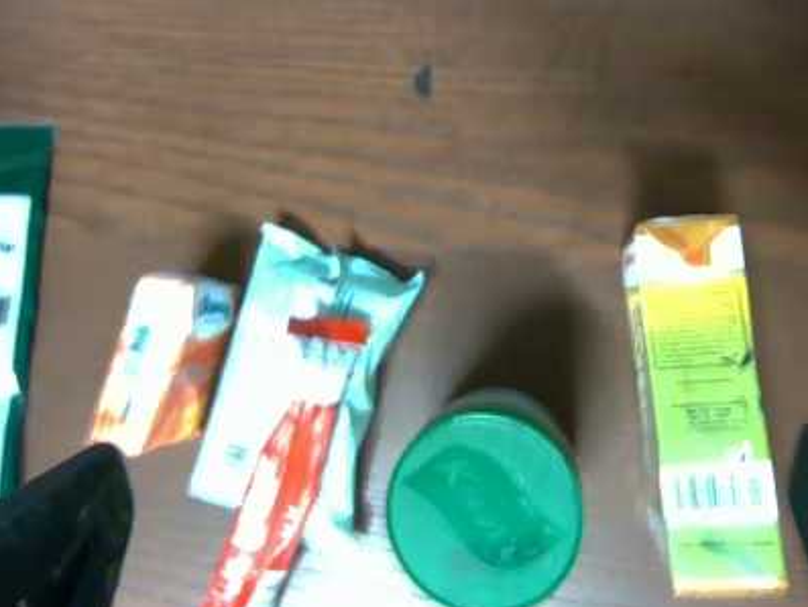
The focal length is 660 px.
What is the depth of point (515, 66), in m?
0.317
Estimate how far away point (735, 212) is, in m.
0.294
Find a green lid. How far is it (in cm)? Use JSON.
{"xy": [485, 510], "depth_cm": 21.2}
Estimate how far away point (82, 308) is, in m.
0.332
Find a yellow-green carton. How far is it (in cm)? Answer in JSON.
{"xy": [695, 394], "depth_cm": 23.6}
